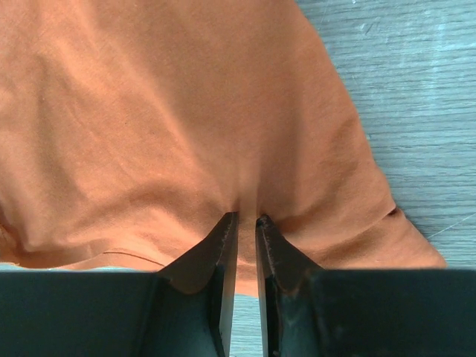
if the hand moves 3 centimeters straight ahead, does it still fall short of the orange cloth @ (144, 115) No
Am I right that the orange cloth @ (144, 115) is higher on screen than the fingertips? Yes.
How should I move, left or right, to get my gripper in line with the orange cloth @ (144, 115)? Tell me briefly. The lateral correction needed for the orange cloth @ (144, 115) is to the left.
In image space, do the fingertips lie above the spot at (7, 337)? Yes.
